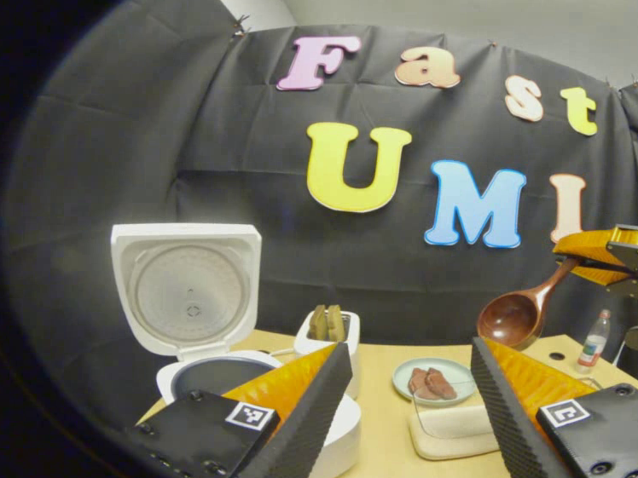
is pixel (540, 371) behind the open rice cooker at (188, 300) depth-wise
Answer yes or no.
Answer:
no
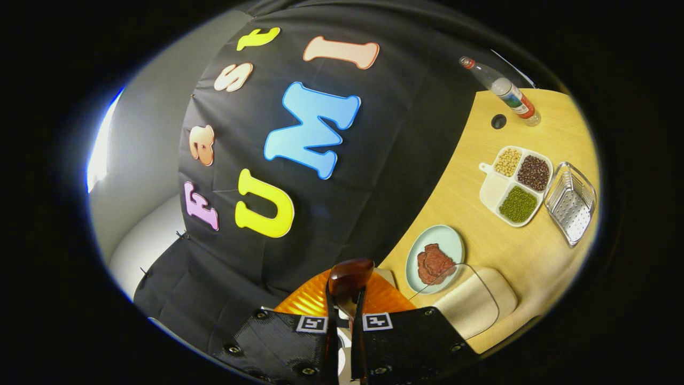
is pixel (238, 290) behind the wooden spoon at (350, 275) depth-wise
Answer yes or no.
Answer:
yes
